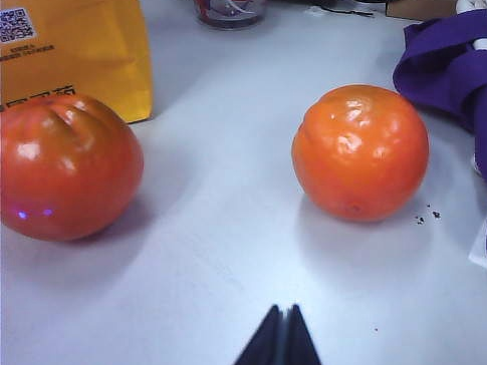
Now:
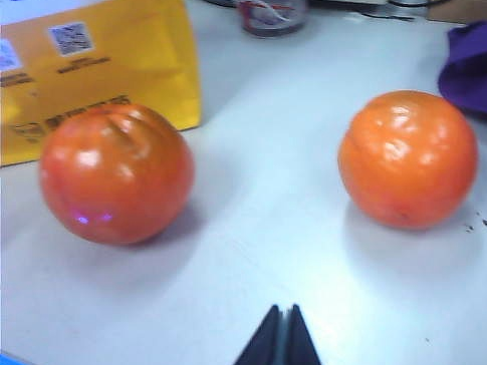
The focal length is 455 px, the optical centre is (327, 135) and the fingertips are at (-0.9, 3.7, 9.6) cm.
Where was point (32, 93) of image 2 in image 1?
out of view
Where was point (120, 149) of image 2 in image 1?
[63, 142]
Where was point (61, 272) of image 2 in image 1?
out of view
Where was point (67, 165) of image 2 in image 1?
[5, 158]
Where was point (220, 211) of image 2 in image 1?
[171, 205]
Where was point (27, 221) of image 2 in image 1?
out of view
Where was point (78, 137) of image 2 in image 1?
[17, 129]
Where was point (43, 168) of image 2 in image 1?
out of view
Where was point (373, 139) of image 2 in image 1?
[326, 133]
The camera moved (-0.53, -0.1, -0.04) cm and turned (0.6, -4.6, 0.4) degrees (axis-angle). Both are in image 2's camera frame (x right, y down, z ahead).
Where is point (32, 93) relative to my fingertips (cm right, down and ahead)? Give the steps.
Match in image 1: out of view, so can't triangulate
Estimated depth ≈ 28.3 cm
Right of the camera = (x − centre x) × depth ÷ focal length = (32 − 327) × 28.3 ÷ 455 = -18.3 cm
Down from the camera = (y − centre y) × depth ÷ focal length = (93 − 135) × 28.3 ÷ 455 = -2.6 cm
From the fingertips = (right, down, depth) − fingertips = (-18.3, -2.6, 28.3) − (-0.9, 3.7, 9.6) = (-17.4, -6.3, 18.7) cm
Between the fingers? no
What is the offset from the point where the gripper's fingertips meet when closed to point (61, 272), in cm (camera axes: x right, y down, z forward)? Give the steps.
Match in image 1: out of view, so can't triangulate
Estimated depth ≈ 25.3 cm
Right of the camera ≈ -14.6 cm
Down from the camera ≈ 7.5 cm
From the fingertips = (right, down, depth) − fingertips = (-14.6, 7.5, 25.3) − (-0.9, 3.7, 9.6) = (-13.7, 3.8, 15.7) cm
Between the fingers? no
